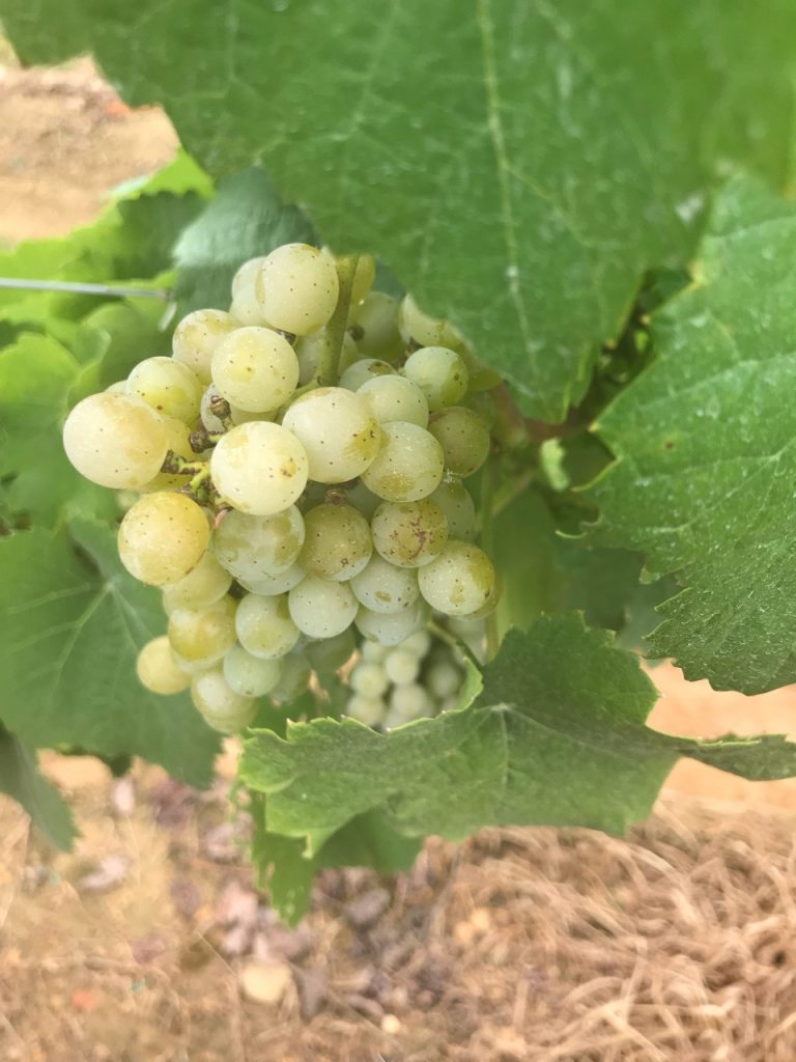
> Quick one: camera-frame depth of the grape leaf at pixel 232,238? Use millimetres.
309 millimetres
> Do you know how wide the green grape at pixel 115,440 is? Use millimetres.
15 millimetres
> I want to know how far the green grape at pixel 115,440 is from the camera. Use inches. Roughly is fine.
9 inches
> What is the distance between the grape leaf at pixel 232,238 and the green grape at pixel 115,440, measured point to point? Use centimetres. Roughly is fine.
9 centimetres
